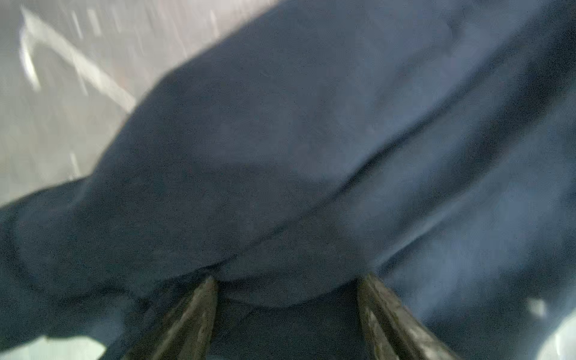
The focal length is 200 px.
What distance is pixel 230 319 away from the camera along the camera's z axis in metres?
0.10

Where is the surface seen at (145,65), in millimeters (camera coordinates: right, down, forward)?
(-65, -47, 93)

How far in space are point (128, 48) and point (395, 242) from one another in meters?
0.15

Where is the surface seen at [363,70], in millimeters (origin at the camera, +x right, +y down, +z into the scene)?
(32, -41, 86)

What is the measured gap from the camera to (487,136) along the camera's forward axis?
0.286 feet

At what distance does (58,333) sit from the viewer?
8.9cm

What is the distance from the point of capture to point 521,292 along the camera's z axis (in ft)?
0.28

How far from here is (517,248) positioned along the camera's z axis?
0.09 meters

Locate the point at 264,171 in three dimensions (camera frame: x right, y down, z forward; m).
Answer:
(-0.010, -0.001, 0.092)

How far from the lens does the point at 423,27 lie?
85 mm

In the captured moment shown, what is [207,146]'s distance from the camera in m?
0.09

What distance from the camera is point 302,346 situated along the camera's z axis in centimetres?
9.4

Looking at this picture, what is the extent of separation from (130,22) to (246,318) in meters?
0.14

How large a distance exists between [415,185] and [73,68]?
0.16 m

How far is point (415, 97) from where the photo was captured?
8.6 centimetres

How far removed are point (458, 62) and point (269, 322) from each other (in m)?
0.14

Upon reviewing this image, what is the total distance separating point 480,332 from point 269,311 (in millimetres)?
91

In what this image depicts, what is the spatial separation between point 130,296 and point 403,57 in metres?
0.15
